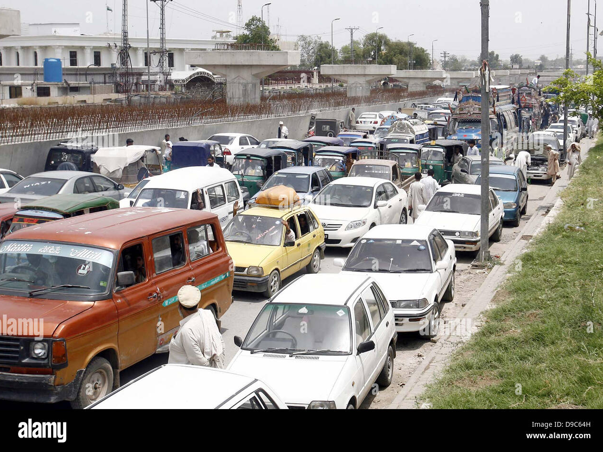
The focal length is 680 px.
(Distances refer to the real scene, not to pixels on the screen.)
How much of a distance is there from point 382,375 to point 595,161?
83.1ft

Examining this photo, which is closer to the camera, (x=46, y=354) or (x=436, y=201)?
(x=46, y=354)

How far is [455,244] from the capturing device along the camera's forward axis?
1540cm

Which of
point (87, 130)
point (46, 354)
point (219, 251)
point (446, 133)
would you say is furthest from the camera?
point (446, 133)

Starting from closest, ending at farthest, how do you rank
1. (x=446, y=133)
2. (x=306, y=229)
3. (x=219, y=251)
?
(x=219, y=251) → (x=306, y=229) → (x=446, y=133)

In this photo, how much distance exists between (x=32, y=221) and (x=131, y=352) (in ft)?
17.2

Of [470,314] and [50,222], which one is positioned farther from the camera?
[470,314]

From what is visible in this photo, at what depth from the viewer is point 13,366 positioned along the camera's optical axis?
6.82 metres

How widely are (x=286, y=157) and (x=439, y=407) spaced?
1563 cm

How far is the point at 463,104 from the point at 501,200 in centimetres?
1850

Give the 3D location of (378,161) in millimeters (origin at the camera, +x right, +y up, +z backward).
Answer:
(2365, 1969, -20725)

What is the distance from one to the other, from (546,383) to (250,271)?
6.00 m

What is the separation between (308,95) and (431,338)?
45660 mm

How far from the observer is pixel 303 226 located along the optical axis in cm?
1367

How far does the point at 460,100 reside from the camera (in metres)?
37.5

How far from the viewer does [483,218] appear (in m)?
14.9

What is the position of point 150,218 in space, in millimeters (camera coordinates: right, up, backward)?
(-2017, 105, -9032)

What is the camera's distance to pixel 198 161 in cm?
2280

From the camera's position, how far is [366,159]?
23303 mm

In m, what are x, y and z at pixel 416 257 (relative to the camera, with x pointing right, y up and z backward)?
(1.89, -0.52, -11.14)

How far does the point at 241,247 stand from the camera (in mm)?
12536

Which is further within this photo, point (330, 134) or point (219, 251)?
point (330, 134)
